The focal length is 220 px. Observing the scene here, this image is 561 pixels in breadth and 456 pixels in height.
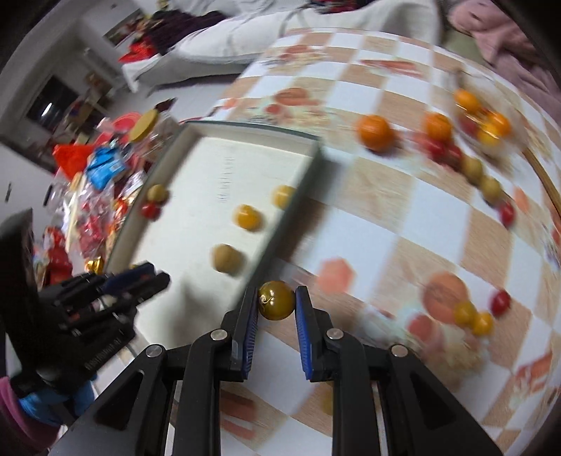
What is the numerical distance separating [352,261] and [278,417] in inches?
6.36

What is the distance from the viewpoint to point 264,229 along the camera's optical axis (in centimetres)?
20.6

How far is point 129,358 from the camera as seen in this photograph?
22.0 centimetres

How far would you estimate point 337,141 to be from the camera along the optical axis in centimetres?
21.1

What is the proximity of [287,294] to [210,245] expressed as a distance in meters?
0.132

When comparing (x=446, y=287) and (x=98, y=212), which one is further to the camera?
(x=98, y=212)

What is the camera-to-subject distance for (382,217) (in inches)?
6.86

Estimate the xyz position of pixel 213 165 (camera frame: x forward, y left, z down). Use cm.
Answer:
(25.5, 7.9, -9.4)

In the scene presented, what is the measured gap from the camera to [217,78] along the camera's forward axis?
4.505 feet

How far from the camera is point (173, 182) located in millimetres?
275

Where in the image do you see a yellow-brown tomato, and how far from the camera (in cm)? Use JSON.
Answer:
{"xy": [276, 300], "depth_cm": 11.2}

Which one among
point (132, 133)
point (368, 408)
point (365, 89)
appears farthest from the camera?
point (132, 133)

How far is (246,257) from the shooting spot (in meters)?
0.204

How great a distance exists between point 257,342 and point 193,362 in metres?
0.134

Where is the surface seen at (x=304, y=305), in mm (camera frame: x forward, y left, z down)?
(99, -14, 31)

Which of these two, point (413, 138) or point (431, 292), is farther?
point (413, 138)

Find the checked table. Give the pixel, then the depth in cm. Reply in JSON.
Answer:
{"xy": [431, 218], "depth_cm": 15.7}

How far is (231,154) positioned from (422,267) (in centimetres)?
24.2

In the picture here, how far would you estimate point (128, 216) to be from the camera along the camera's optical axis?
0.811ft
